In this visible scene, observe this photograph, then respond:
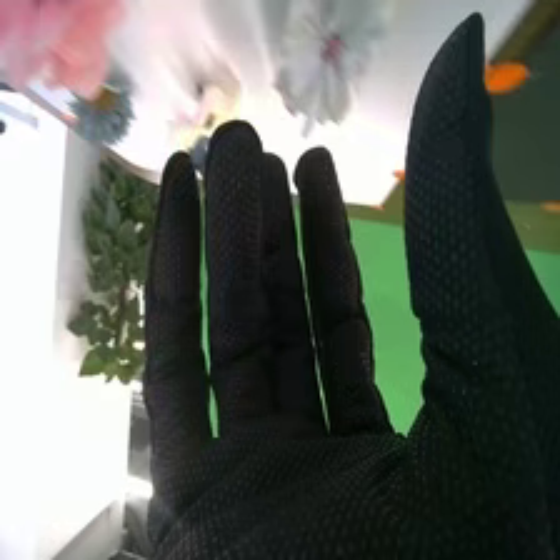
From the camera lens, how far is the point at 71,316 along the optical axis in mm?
2551

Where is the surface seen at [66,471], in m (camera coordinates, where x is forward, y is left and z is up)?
(2.709, 2.096, -1.052)

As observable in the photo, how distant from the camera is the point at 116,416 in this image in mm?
3224

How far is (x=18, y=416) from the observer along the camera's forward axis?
2358 mm

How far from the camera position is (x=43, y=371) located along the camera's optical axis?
8.012ft

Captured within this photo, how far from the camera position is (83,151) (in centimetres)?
249.1

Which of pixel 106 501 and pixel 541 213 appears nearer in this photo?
pixel 541 213

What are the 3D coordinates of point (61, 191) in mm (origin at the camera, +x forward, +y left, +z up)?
(2369, 1875, 414)

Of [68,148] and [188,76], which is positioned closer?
[188,76]

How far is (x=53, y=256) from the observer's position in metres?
2.391

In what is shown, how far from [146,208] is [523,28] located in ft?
9.599

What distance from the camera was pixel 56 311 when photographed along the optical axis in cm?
243.6

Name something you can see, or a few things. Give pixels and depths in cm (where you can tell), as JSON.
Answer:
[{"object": "pink flower", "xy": [56, 41]}, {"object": "white flower", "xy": [328, 56]}, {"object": "blue-grey bloom", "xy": [103, 113], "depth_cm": 17.9}]

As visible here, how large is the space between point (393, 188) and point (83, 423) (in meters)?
3.412

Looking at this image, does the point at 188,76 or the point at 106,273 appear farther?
the point at 106,273

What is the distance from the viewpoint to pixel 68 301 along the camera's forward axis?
2509mm

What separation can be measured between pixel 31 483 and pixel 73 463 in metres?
0.338

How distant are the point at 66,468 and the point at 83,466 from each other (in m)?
0.189
